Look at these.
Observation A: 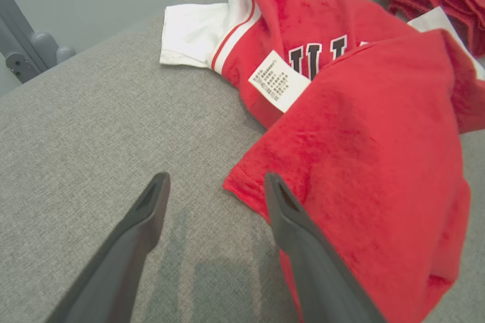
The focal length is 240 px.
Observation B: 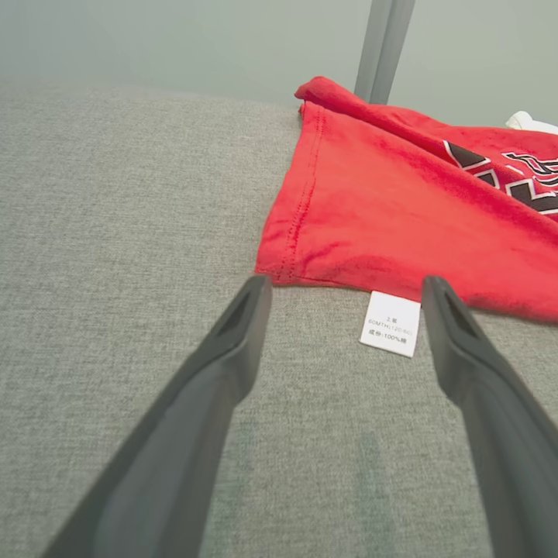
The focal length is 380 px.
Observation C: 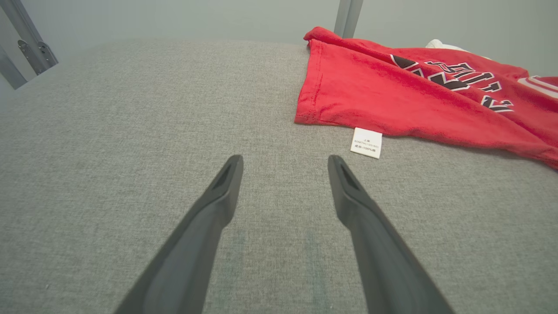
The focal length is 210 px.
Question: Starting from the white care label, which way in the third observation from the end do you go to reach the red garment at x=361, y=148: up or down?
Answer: down

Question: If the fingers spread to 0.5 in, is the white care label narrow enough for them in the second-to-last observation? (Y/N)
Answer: N

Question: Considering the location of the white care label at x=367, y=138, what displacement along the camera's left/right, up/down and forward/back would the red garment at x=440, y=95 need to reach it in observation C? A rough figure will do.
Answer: left 4 in, then down 2 in, then back 2 in

